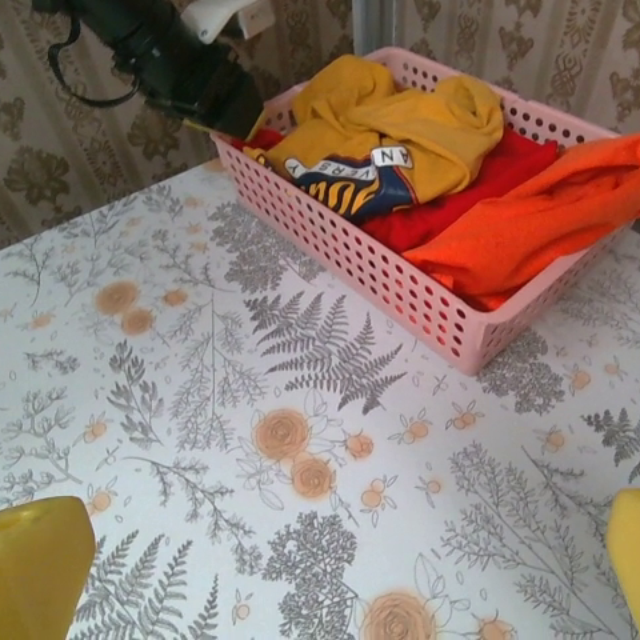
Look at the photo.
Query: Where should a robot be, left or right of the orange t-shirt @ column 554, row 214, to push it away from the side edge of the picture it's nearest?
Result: right
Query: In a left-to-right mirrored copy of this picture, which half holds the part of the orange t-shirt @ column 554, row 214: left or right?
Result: left
